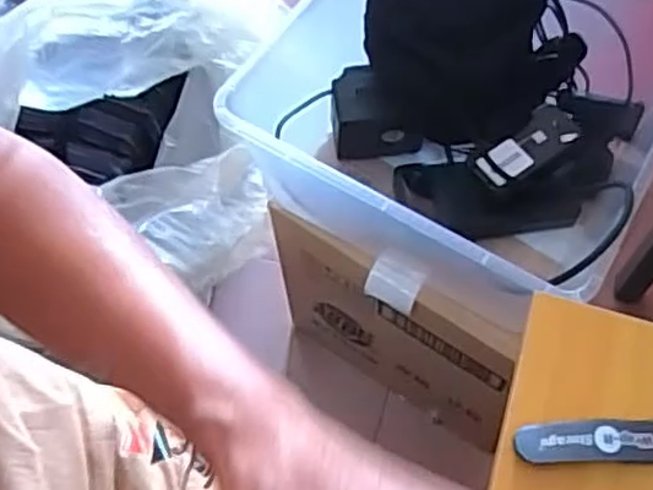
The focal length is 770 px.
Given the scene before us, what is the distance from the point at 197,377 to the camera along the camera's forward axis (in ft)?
0.846

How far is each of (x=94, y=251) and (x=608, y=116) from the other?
50.5 cm

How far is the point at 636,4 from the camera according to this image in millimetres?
615

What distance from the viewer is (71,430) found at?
43.1 centimetres

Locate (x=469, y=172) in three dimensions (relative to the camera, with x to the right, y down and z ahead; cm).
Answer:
(12.4, -6.2, 64.2)

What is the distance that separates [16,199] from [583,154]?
463 millimetres

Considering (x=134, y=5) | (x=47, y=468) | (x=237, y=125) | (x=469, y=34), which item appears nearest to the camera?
(x=47, y=468)

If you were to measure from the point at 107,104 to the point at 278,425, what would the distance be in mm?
572

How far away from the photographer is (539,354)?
0.395 meters

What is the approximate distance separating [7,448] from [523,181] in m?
0.406

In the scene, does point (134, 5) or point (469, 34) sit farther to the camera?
point (134, 5)

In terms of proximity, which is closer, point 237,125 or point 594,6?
point 237,125

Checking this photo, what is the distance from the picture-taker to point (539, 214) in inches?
25.06

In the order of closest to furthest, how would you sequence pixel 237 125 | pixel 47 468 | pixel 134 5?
pixel 47 468
pixel 237 125
pixel 134 5

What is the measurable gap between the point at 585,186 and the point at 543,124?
0.065 metres

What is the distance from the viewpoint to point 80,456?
0.431 m

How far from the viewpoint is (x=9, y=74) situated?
0.636 m

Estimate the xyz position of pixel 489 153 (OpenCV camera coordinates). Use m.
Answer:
(0.136, -0.076, 0.619)

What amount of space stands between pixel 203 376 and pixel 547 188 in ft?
1.407

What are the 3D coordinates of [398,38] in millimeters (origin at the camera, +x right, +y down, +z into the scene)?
(61, -170, 621)

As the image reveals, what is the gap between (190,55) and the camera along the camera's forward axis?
762mm

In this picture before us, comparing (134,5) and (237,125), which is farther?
(134,5)

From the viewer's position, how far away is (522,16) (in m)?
0.614
